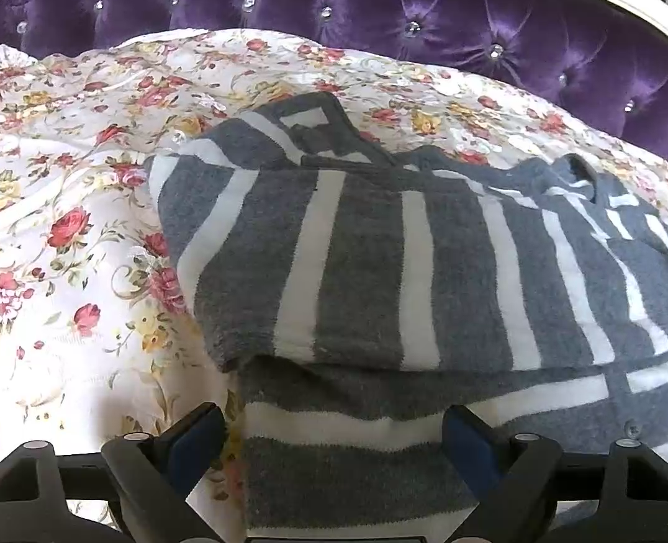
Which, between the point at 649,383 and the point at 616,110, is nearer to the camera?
the point at 649,383

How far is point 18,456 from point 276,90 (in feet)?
1.008

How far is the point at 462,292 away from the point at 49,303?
0.169 metres

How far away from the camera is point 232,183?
209mm

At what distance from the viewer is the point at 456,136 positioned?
0.335 meters

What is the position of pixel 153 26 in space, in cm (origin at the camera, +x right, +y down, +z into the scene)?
(-21.3, -29.6, 46.5)

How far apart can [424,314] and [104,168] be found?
6.89 inches

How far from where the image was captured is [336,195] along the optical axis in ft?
0.666

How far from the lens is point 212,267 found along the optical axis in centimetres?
16.9

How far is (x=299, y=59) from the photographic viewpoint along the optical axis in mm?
425

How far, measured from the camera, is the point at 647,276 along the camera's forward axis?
216 millimetres

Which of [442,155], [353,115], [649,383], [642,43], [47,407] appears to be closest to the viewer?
[47,407]

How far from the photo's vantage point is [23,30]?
423mm

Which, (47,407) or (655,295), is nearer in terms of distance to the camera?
(47,407)

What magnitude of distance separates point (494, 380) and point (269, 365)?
0.082 metres

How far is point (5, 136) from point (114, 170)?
0.135 m

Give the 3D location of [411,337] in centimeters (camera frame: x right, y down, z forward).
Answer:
(2.8, 2.4, 16.3)

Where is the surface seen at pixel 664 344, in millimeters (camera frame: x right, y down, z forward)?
(169, 33, 190)

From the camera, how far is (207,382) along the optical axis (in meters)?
0.151

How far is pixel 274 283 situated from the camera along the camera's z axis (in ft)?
0.543

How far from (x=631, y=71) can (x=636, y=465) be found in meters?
0.528

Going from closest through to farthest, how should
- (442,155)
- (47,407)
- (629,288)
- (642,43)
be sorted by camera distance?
(47,407) → (629,288) → (442,155) → (642,43)

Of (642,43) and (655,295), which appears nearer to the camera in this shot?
(655,295)
